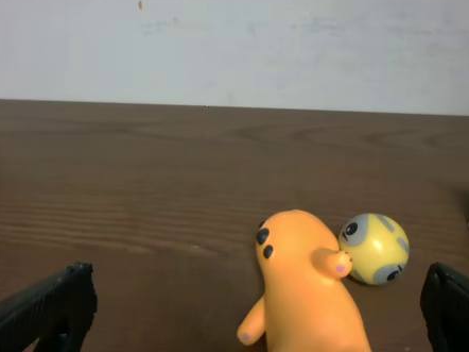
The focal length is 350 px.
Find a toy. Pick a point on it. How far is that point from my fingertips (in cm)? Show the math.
Where the fingertips would meet: at (250, 283), depth ≈ 9.5 cm
Toy: at (372, 236), depth ≈ 28.1 cm
Forward = object depth - fingertip depth = 28.1 - 9.5 = 18.6 cm
Right of the fingertips ≈ 9.8 cm
Down from the fingertips ≈ 2.7 cm
Straight-line distance = √(forward² + right² + down²) = √(18.6² + 9.8² + 2.7²) = 21.2 cm
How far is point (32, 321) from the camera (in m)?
0.07
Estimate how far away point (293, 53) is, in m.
0.56
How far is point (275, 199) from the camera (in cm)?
39.3
